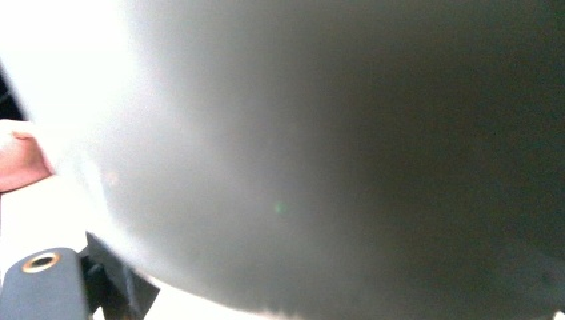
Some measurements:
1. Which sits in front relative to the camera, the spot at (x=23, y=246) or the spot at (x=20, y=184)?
The spot at (x=23, y=246)
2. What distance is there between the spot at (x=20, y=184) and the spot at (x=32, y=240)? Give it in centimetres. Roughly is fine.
About 13 cm
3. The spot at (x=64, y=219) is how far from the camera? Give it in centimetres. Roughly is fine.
About 32 cm
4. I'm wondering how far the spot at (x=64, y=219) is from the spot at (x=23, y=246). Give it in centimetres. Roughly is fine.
About 4 cm
